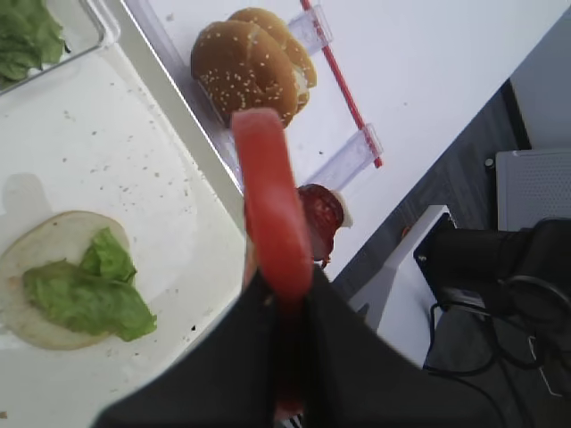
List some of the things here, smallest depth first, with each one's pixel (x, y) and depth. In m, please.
- red tomato slice: [277, 228]; 0.100 m
- green lettuce leaf: [30, 37]; 0.260 m
- green lettuce leaf: [70, 297]; 0.278 m
- round bread slice: [67, 235]; 0.282 m
- green lettuce leaf: [105, 258]; 0.287 m
- round bread slice: [240, 66]; 0.290 m
- clear plastic tray: [88, 26]; 0.301 m
- round bread slice: [268, 21]; 0.303 m
- clear plastic tray: [326, 148]; 0.444 m

